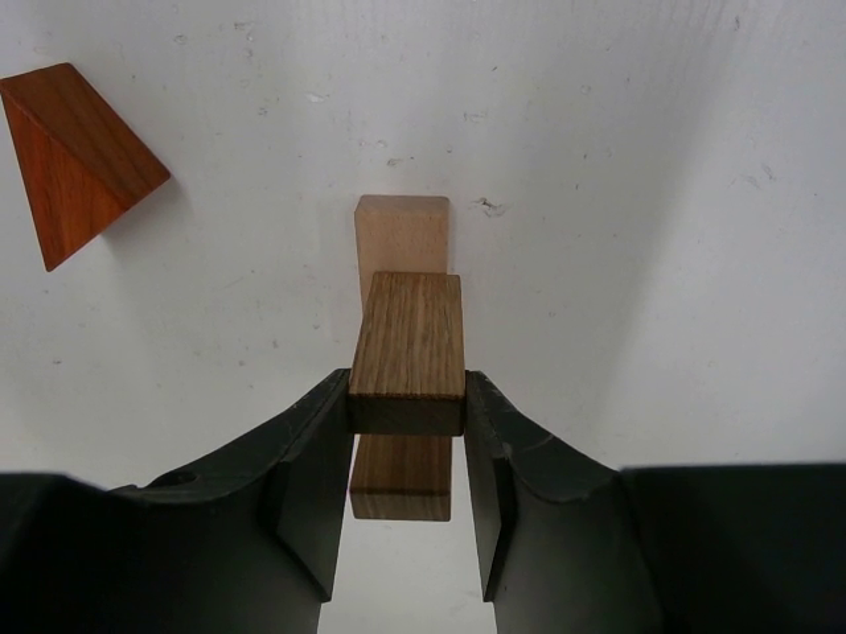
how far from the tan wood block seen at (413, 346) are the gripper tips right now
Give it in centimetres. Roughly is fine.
Approx. 1 centimeter
